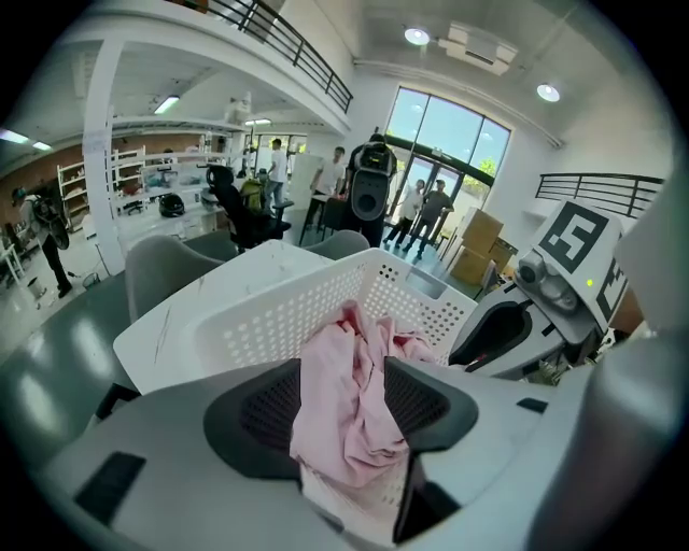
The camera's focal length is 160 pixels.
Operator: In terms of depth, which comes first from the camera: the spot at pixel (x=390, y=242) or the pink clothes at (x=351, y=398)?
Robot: pink clothes at (x=351, y=398)
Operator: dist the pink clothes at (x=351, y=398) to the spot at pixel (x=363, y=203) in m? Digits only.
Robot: 1.53
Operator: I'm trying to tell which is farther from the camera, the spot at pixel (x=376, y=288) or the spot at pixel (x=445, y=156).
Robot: spot at pixel (x=445, y=156)
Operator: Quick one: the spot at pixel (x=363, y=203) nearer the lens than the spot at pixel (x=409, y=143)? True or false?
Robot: True.
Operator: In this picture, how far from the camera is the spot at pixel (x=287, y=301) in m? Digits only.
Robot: 0.20
